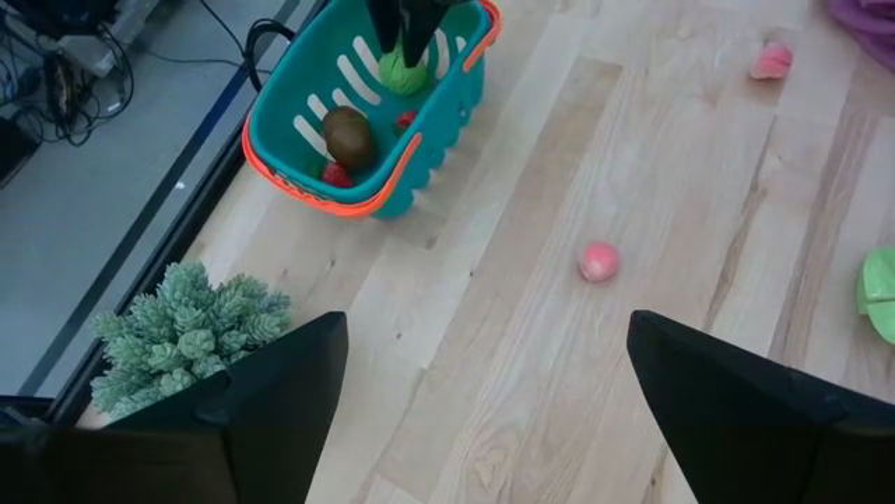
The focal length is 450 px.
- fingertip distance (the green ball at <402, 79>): 40.6 cm
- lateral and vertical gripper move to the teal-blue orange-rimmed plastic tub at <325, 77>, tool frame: 13.6 cm left / 6.9 cm up
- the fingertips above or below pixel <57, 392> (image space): above
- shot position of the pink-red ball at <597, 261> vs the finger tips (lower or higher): higher
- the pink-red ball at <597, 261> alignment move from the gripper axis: 10.7 cm right / 7.3 cm down
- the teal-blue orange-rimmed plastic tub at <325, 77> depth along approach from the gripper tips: 38.3 cm
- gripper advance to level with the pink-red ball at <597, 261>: 24.5 cm
